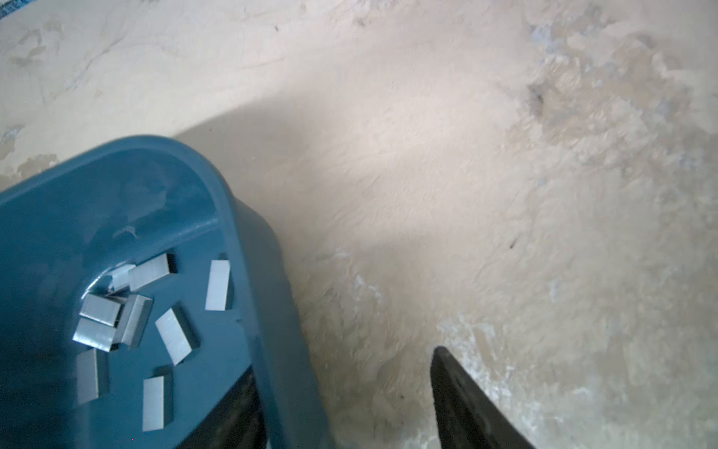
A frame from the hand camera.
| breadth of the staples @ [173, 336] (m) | 0.015 |
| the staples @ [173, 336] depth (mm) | 137 |
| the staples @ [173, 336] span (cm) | 2.6 |
